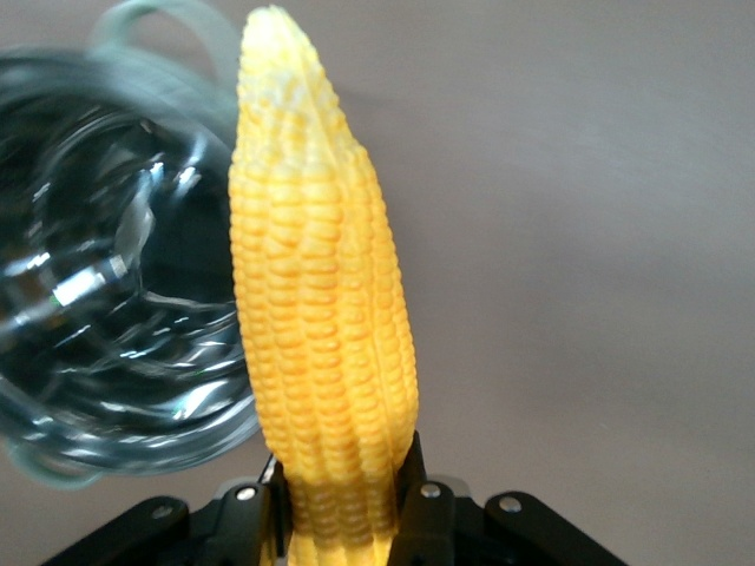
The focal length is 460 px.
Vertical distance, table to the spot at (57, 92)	10.4 centimeters.
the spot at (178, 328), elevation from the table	4.8 centimeters.
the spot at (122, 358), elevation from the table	6.0 centimeters.
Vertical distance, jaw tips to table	21.5 centimeters.
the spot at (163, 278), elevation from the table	3.9 centimeters.
